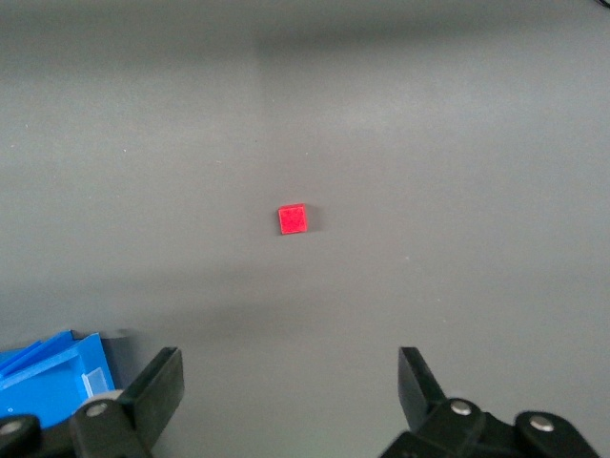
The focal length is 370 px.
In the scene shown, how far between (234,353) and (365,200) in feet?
1.08

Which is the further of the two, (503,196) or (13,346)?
(13,346)

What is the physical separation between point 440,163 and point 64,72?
1.852ft

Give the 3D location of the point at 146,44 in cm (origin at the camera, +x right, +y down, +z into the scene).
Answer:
(-22.9, -26.4, 51.9)

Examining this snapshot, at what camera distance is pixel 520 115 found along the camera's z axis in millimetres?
528

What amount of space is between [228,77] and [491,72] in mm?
374

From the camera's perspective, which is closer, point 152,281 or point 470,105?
point 470,105

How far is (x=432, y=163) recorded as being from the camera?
0.54m

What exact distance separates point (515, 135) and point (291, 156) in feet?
1.08

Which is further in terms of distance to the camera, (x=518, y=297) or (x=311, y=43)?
(x=518, y=297)

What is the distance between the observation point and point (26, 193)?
565 mm

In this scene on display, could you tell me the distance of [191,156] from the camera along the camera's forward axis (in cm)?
54.9

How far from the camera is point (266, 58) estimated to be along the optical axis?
52.0 cm

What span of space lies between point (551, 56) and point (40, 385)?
919 millimetres

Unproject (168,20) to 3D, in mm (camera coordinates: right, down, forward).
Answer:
(-195, -294, 512)

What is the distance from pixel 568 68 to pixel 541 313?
1.211 feet

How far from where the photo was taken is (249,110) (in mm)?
534

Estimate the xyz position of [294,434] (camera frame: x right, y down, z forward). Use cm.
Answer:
(-2.3, 35.6, 63.9)

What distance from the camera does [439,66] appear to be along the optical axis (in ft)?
1.70

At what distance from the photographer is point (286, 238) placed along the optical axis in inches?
22.45

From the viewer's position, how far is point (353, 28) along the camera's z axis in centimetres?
51.0
